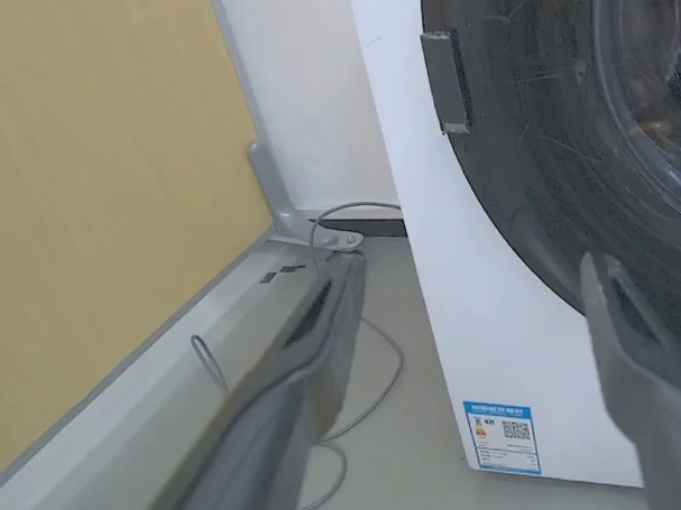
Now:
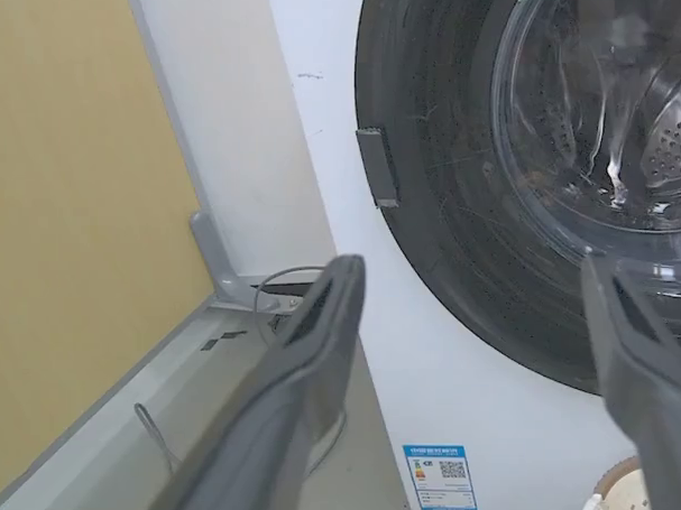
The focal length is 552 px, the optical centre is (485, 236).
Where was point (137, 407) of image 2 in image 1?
[194, 339]
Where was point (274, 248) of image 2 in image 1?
[335, 180]
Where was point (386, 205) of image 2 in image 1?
[454, 131]
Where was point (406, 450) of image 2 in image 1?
[467, 406]
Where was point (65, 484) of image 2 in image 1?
[126, 413]
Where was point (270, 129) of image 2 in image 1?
[327, 53]
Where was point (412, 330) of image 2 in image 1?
[480, 281]
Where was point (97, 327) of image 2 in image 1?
[154, 258]
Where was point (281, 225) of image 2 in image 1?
[338, 158]
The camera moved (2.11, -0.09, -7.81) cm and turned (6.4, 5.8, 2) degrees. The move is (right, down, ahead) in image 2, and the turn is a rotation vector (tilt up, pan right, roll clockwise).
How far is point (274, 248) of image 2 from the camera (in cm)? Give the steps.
Match in image 1: (335, 180)
Lens distortion: small
Corrected for the turn = (335, 180) rotated by (-6.4, -5.8, -2) degrees = (273, 247)
Disparity in x = 273 − 274 = -1 px, too small to triangulate
Estimated depth ≈ 116.7 cm
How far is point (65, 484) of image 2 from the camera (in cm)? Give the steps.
Match in image 1: (126, 413)
Lens distortion: too large to triangulate
Estimated depth ≈ 80.1 cm
